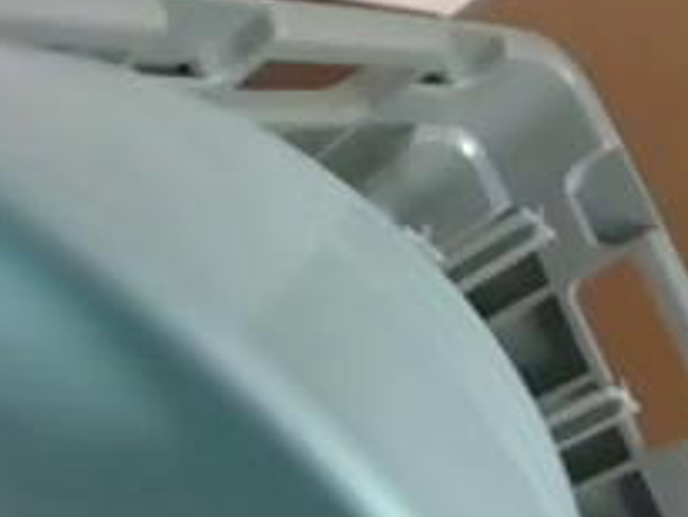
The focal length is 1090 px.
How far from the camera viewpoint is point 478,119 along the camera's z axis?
1.127 ft

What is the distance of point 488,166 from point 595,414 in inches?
3.42

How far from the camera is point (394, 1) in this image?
472 millimetres

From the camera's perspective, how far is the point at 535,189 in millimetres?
347

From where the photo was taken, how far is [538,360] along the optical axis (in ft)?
1.155

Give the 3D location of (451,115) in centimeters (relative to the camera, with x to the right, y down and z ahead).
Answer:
(3.4, -4.4, 34.0)

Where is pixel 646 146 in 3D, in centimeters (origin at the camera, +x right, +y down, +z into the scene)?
(12.7, -4.8, 44.8)

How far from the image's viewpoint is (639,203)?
33.2cm

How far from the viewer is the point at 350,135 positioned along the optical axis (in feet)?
1.065

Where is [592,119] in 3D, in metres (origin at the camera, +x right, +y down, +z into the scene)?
(0.077, -0.044, 0.336)

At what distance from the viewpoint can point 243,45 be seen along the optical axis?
24.6 centimetres

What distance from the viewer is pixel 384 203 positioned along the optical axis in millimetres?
360

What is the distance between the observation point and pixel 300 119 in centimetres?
30.0
